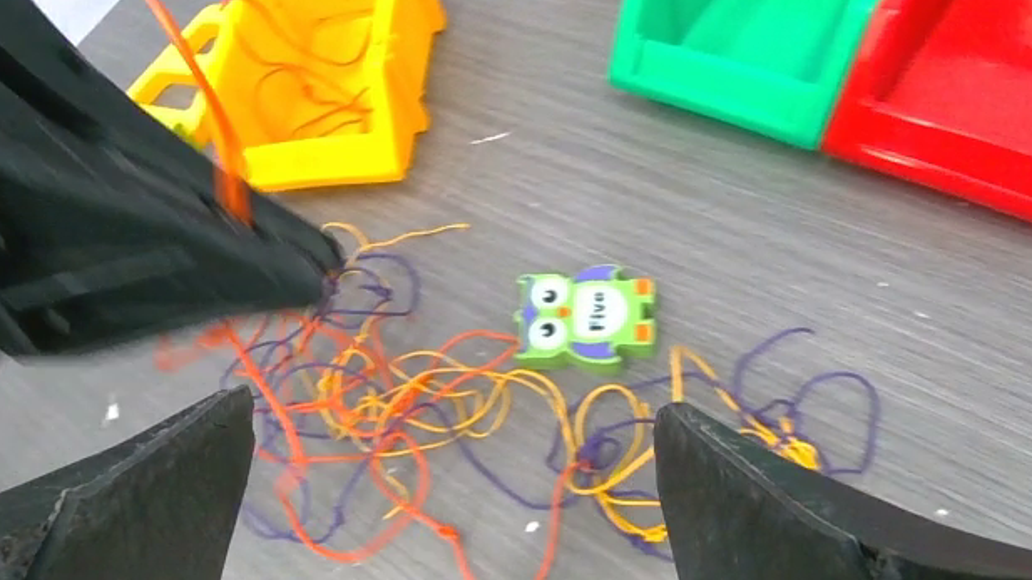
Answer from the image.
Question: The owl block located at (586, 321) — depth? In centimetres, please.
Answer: 36.1 cm

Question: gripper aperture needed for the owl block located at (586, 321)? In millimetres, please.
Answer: 68 mm

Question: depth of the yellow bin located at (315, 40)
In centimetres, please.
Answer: 53.7 cm

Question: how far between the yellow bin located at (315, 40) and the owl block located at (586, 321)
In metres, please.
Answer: 0.325 m

